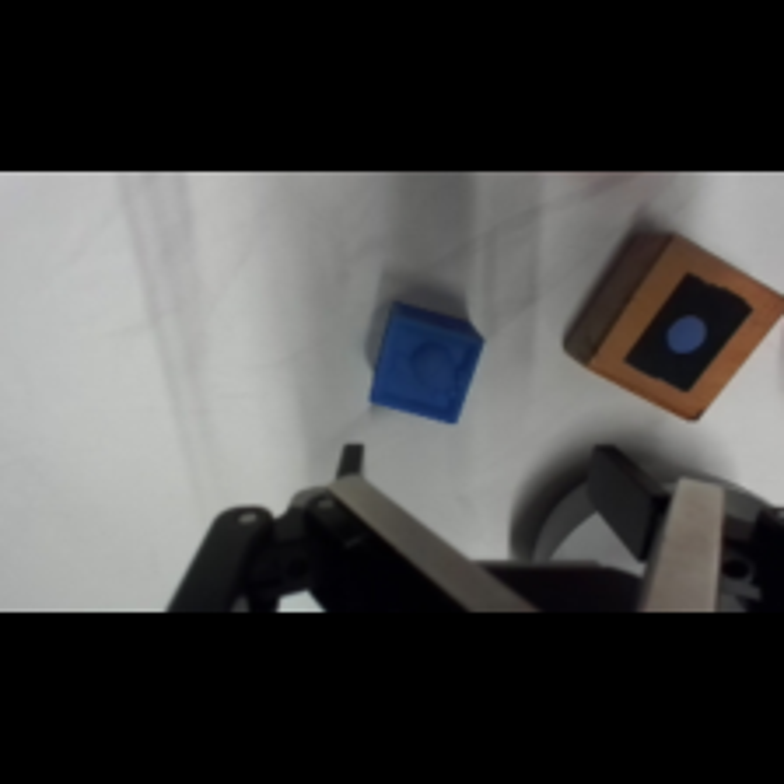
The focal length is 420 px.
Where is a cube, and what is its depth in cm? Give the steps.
Location: (425, 362)
Endpoints: (378, 351), (469, 375)
Size in the image = √((469 - 378)² + (375 - 351)²) = 94 px
Real size ≈ 5.5 cm
Distance = focal length × real size / size in the image = 420 × 5.5 / 94 = 24.6 cm
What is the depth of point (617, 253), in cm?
27.3
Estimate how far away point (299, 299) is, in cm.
28.4
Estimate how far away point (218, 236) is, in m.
0.272
